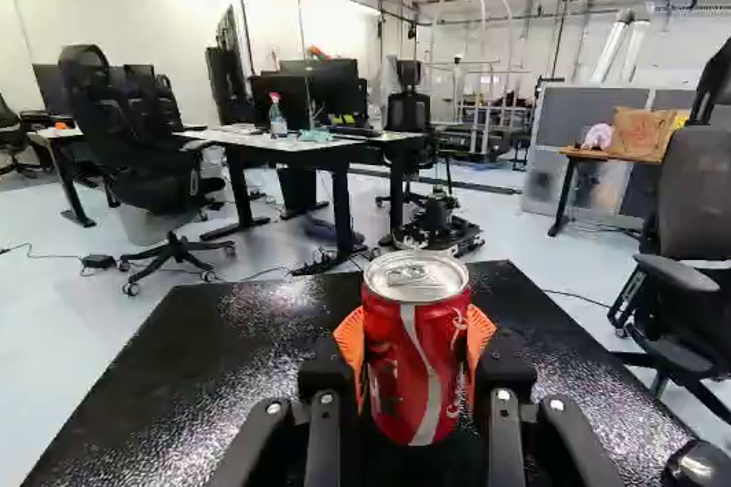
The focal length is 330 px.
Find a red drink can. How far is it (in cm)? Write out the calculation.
Position in the image: (419, 395)
Endpoints: (415, 251), (415, 445)
Size in the image = 445 - 251 = 194 px
True size ≈ 11.1 cm
Depth = focal length × true size / size in the image = 330 × 11.1 / 194 = 18.9 cm
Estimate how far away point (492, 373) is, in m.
0.132
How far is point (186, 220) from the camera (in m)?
1.904
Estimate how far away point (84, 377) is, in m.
1.274
